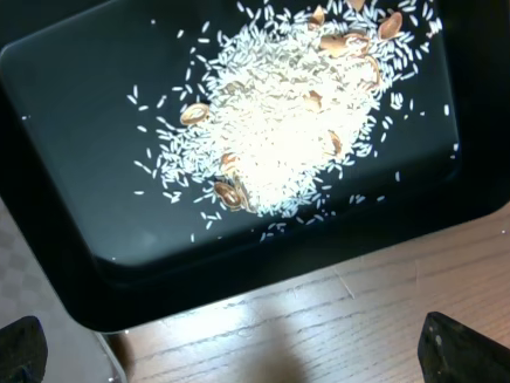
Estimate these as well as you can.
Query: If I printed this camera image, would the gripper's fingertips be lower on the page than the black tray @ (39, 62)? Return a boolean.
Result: True
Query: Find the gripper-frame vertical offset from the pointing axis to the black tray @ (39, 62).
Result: 5.8 centimeters up
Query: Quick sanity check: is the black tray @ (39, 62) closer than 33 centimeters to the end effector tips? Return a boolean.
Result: True
